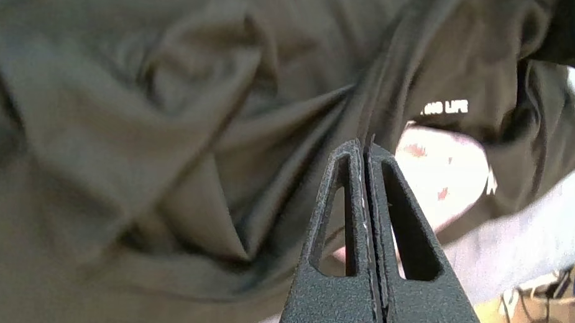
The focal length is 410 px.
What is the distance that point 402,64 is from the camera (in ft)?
0.76

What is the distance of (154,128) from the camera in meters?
0.20

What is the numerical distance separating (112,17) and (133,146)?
6.4 centimetres

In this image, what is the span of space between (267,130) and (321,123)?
0.110 feet

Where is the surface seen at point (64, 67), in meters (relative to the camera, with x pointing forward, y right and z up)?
(0.195, -0.101, 0.043)

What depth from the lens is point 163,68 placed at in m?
0.21

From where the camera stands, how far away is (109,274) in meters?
0.20

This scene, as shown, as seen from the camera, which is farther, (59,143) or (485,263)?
(485,263)

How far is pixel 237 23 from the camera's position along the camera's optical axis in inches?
8.83

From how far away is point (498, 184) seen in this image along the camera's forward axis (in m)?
0.31

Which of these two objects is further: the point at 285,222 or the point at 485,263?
the point at 485,263

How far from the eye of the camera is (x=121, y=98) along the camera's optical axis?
202 mm

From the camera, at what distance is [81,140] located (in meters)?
0.20

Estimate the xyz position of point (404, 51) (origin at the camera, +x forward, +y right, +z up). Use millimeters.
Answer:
(234, 69, 65)

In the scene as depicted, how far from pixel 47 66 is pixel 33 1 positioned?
0.03 meters

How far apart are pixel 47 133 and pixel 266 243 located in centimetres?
12.0

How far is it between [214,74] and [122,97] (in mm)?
47

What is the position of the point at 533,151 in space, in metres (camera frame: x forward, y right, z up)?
(0.324, 0.208, 0.009)

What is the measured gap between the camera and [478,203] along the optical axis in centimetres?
30.8

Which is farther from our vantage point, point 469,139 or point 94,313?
point 469,139

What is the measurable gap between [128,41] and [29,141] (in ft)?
0.21
